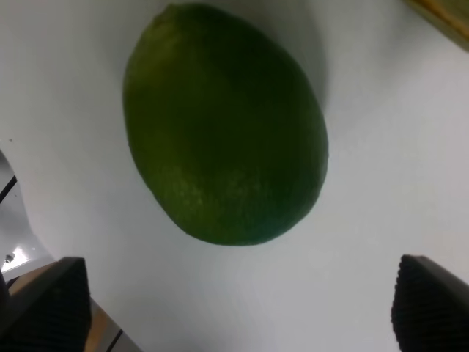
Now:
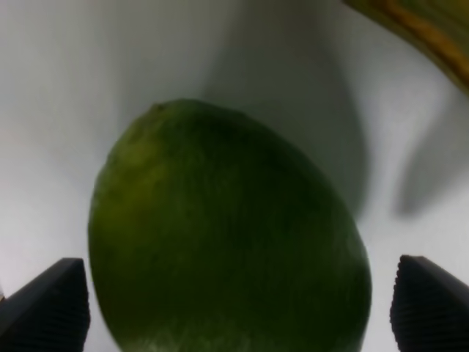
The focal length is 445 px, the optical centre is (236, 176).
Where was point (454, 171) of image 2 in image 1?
[393, 82]
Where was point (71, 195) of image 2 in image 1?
[95, 124]
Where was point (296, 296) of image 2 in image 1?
[277, 145]
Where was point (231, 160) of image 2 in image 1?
[229, 49]
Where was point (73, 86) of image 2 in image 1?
[102, 25]
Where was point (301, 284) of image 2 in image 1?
[280, 137]
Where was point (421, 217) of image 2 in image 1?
[371, 123]
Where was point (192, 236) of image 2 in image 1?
[203, 101]
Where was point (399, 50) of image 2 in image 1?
out of view
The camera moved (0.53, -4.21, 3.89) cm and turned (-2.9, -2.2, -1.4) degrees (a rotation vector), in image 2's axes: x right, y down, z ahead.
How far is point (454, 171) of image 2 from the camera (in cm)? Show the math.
In image 1: (393, 82)
Lens distortion: small
With the camera's turn undone = (393, 82) rotated by (2.9, 2.2, 1.4) degrees = (417, 61)
Parallax in y = 61 - 171 = -110 px
Pixels from centre = 61 - 176 = -115 px
Depth = (focal length × move down - pixels from centre × move ahead) / parallax = (445 × (-4.21) - (-115) × 3.89) / (-110) = (-1873.45 - (-447.35)) / (-110) = -1426.1 / (-110) = 13.0 cm
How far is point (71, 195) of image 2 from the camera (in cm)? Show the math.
In image 1: (95, 124)
Lens distortion: small
With the camera's turn undone = (95, 124) rotated by (2.9, 2.2, 1.4) degrees = (114, 99)
Parallax in y = 99 - 195 = -96 px
Pixels from centre = 99 - 176 = -77 px
Depth = (focal length × move down - pixels from centre × move ahead) / parallax = (445 × (-4.21) - (-77) × 3.89) / (-96) = (-1873.45 - (-299.53)) / (-96) = -1573.92 / (-96) = 16.4 cm
